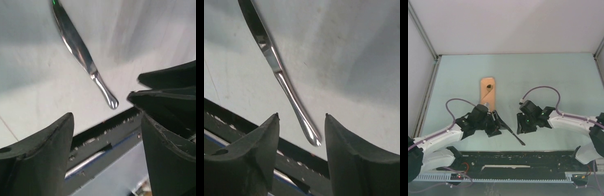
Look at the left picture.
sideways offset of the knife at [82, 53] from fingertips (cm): left by 2.6
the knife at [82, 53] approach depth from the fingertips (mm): 69
